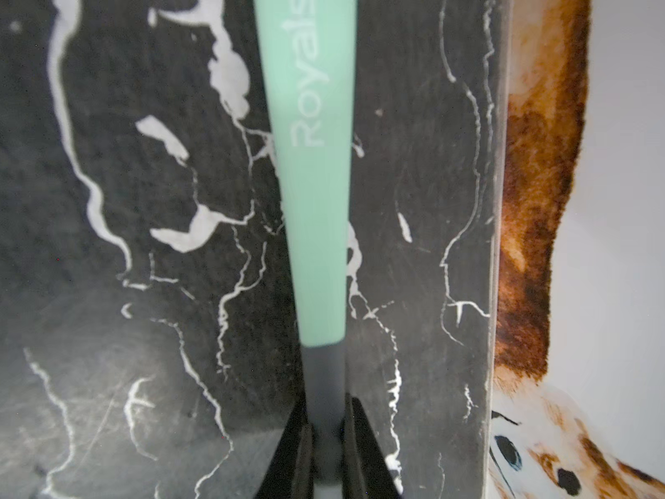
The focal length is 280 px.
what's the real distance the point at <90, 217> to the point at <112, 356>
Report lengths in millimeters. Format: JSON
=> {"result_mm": 33}
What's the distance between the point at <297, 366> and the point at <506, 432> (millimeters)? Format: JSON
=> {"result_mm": 195}
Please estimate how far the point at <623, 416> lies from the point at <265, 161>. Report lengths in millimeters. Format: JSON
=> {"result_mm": 191}
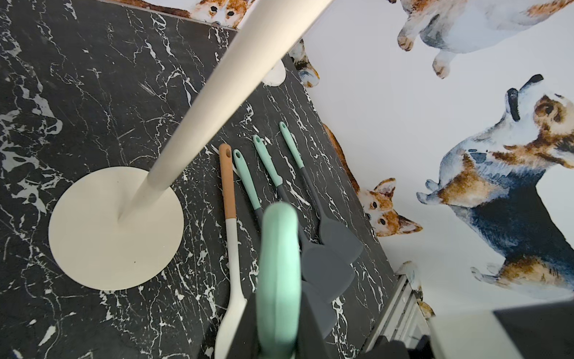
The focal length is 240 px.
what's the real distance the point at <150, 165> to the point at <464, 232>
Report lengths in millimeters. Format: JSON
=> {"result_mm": 661}
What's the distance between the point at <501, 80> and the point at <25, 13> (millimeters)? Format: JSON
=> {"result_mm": 775}
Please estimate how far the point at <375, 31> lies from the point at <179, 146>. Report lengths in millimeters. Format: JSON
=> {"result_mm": 625}
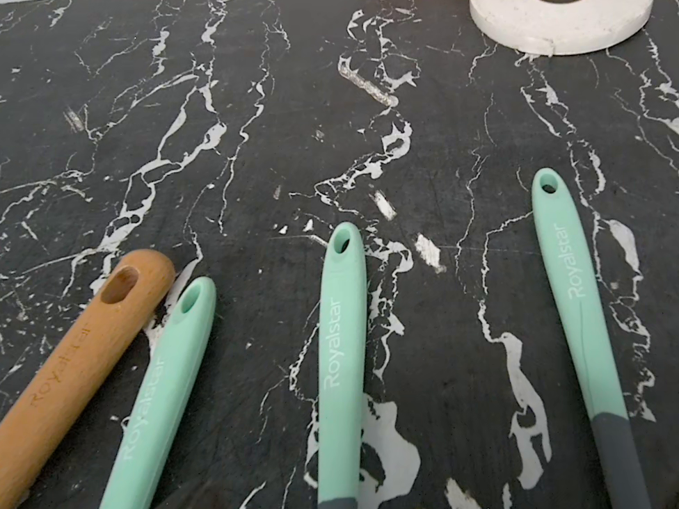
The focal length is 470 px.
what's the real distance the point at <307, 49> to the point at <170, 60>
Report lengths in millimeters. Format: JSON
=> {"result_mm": 90}
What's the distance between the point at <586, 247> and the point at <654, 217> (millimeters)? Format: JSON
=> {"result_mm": 43}
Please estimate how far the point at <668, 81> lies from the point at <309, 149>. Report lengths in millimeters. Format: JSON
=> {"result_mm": 203}
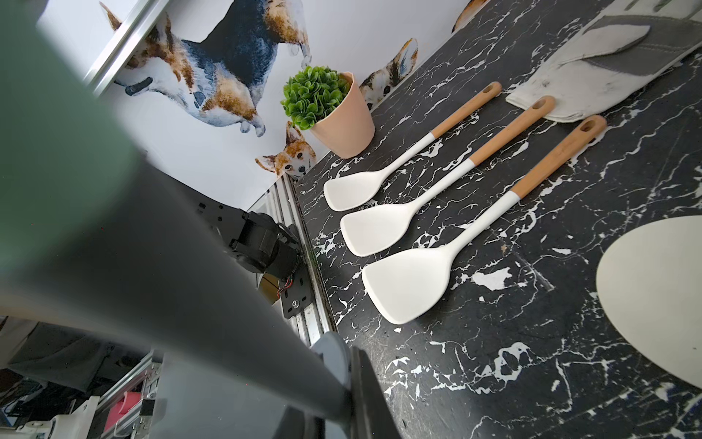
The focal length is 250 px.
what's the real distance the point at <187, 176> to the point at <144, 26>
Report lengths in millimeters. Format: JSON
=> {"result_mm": 318}
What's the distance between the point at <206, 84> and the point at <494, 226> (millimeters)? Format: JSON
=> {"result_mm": 635}
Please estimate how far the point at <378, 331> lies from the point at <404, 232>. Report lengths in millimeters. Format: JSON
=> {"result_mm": 146}
